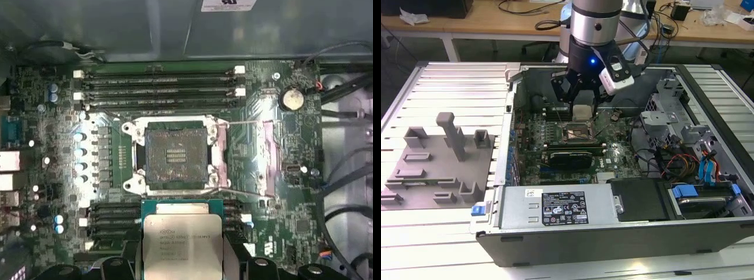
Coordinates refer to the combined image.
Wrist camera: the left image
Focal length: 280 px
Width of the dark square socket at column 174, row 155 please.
approximately 5.8 centimetres
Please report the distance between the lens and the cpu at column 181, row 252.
approximately 14.6 centimetres
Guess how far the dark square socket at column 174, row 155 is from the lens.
approximately 26.7 centimetres
